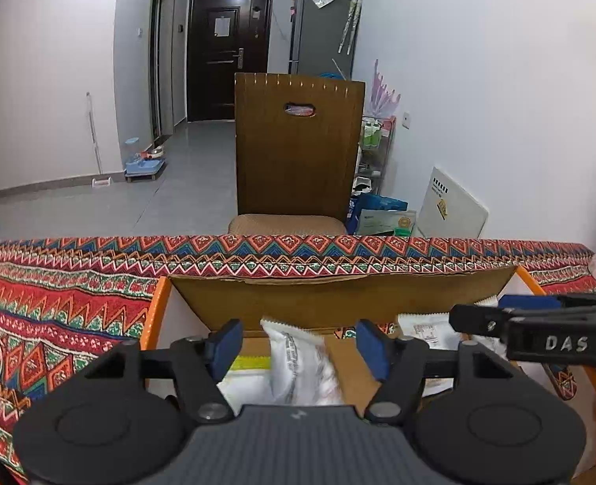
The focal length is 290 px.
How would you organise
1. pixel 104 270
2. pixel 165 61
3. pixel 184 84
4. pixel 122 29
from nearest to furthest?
pixel 104 270 → pixel 122 29 → pixel 165 61 → pixel 184 84

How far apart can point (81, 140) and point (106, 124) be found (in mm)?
298

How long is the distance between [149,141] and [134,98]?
0.588 metres

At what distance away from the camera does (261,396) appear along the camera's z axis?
0.174 m

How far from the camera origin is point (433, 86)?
117.5cm

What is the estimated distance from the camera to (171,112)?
330.2cm

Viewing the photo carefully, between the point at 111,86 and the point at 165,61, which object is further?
the point at 165,61

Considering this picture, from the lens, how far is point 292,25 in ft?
6.937

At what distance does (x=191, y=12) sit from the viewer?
3.008 meters

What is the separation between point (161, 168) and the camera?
2441 millimetres

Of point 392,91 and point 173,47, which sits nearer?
point 392,91

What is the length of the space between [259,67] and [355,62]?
2.027 m

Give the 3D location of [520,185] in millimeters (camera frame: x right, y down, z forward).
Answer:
(713, -191, 732)

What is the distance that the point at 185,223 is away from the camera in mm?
1743

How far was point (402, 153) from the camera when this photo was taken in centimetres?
155.3

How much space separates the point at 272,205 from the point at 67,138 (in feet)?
7.450

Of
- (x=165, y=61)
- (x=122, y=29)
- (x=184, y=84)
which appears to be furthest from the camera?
(x=184, y=84)

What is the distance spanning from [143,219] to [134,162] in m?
0.822

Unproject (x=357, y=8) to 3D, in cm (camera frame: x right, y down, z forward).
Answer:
(51.5, -206.9, 194.6)

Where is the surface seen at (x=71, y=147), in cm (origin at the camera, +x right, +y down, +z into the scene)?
(-197.4, -85.0, 190.6)

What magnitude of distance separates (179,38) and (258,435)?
4.410 m

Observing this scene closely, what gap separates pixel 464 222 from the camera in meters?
1.017

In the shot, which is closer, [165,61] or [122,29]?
[122,29]
